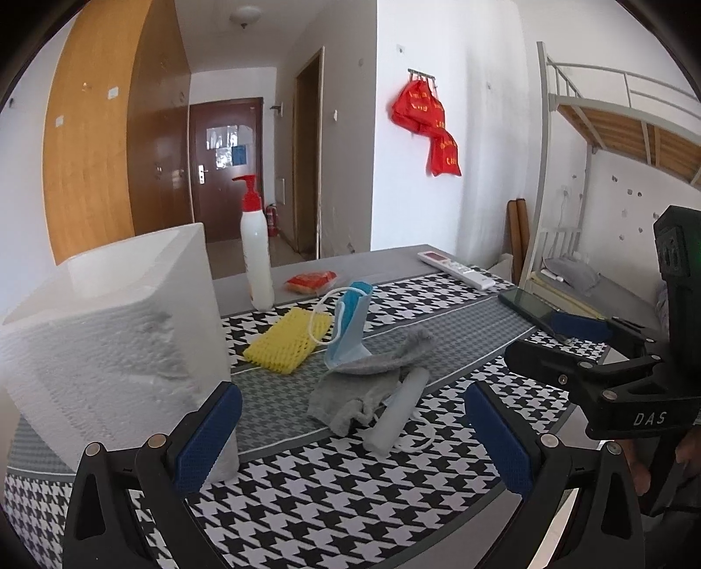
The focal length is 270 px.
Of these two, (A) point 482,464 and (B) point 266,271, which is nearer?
(A) point 482,464

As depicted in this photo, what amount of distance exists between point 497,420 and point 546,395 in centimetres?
24.1

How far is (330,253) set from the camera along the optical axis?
6.838 ft

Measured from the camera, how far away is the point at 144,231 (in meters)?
1.144

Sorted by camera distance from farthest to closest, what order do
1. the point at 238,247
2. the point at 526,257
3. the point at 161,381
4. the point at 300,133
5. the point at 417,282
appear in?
the point at 238,247, the point at 300,133, the point at 526,257, the point at 417,282, the point at 161,381

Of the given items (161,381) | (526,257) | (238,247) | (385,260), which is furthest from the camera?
(238,247)

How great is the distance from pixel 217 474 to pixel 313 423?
98 mm

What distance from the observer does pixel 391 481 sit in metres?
0.175

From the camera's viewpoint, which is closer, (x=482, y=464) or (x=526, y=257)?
(x=482, y=464)

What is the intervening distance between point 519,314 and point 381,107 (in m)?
1.300

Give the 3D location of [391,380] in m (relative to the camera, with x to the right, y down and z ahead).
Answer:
(0.038, 0.076, 0.261)

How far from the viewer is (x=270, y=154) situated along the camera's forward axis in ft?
10.531

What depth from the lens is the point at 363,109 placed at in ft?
4.037

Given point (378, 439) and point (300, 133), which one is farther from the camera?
point (300, 133)

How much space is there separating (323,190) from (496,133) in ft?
4.753

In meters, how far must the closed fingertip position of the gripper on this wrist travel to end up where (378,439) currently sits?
0.101

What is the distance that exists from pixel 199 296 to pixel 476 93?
208.3 cm

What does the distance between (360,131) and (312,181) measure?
1.385m

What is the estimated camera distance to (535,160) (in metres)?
1.782

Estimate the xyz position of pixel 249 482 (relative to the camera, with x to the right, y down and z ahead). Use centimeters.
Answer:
(-8.1, 13.9, 16.6)

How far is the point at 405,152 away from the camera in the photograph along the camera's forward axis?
1.326 metres

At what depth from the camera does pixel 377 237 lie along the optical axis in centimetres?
151.3

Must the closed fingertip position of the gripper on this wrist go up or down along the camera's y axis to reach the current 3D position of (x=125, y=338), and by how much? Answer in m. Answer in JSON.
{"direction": "up", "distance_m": 0.020}

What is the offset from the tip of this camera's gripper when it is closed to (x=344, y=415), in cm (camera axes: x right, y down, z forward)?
(-0.6, 5.2, 6.9)

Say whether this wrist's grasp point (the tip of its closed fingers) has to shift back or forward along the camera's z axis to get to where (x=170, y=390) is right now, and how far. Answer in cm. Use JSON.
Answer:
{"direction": "back", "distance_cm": 1.9}

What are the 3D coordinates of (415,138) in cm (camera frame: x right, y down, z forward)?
(36.2, -95.6, 130.8)

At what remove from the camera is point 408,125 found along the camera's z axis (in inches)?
47.33
